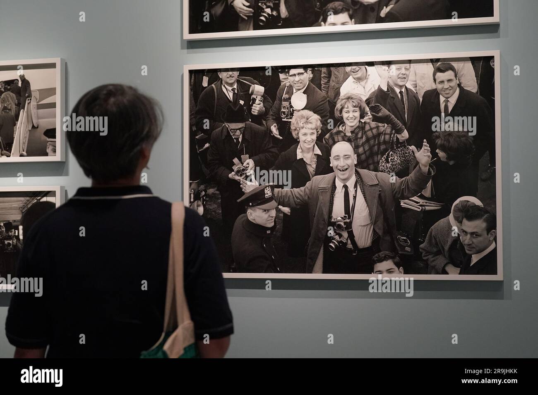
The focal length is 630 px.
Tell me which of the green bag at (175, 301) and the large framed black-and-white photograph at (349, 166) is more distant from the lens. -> The large framed black-and-white photograph.
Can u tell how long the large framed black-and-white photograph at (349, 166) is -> 3.7 ft.
